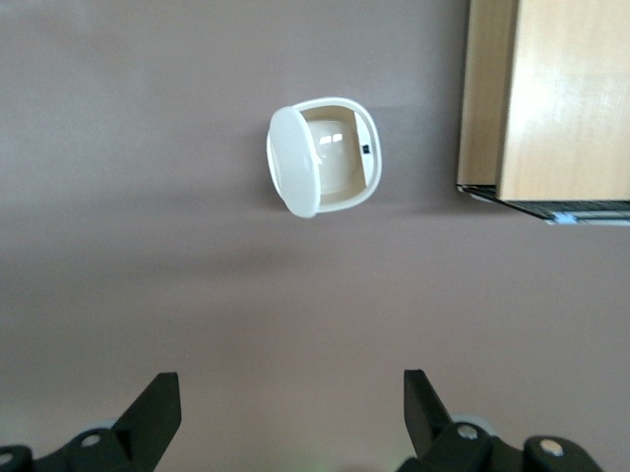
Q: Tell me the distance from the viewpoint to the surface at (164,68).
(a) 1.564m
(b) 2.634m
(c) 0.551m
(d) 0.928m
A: (c) 0.551m
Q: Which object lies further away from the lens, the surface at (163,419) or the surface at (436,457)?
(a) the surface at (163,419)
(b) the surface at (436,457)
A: (a) the surface at (163,419)
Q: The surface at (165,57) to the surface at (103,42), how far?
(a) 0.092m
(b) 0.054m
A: (a) 0.092m
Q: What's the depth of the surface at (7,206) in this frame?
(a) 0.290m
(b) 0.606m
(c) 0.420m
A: (b) 0.606m
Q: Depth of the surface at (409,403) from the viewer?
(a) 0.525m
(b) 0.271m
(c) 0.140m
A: (c) 0.140m
